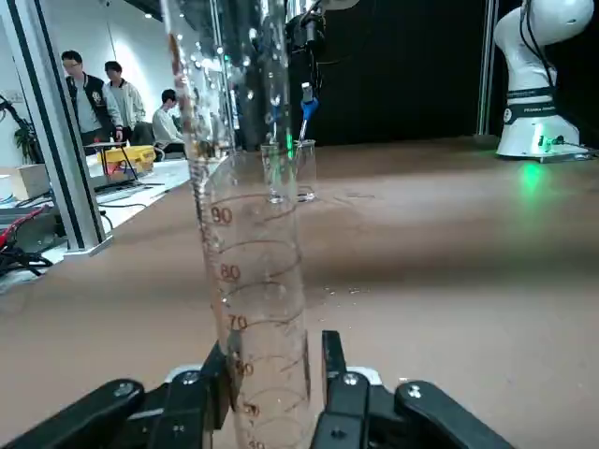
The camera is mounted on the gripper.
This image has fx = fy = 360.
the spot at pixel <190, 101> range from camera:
9.4 centimeters
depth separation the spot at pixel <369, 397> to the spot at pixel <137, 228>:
57.6 centimeters
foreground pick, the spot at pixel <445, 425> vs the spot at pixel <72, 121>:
The spot at pixel <445, 425>
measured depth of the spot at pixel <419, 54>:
156.9 centimeters
